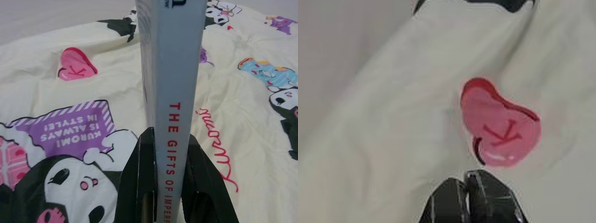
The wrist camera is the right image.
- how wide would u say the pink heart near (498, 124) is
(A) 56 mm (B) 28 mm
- A
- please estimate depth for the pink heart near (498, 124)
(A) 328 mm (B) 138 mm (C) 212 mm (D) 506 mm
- A
